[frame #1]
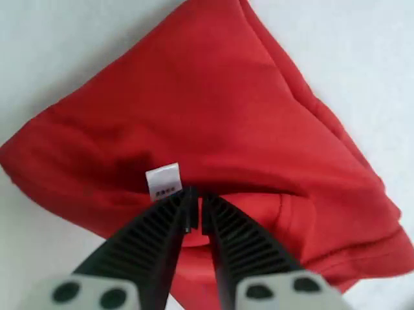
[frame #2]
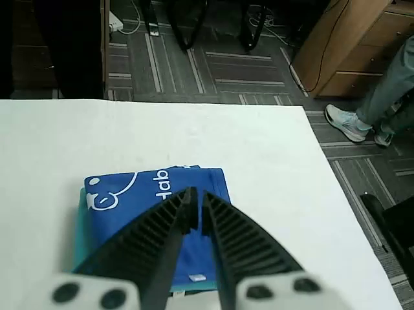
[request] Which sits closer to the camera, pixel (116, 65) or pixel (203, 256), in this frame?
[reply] Pixel (203, 256).
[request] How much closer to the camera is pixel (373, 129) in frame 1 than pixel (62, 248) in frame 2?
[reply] 18 cm.
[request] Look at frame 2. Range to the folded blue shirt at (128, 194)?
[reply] Approximately 33 cm.
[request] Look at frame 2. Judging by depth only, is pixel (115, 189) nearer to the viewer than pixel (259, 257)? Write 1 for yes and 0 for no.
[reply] 0
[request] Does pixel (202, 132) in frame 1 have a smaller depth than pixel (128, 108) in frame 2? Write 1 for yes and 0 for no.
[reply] 1
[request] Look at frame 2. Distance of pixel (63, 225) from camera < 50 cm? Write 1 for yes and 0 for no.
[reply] 1
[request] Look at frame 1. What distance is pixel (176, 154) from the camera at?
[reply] Approximately 15 cm.
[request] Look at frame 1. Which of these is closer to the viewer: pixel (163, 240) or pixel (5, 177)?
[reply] Pixel (163, 240).
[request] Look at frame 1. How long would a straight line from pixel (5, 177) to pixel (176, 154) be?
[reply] Approximately 10 cm.
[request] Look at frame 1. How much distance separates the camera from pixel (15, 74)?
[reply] Approximately 15 cm.
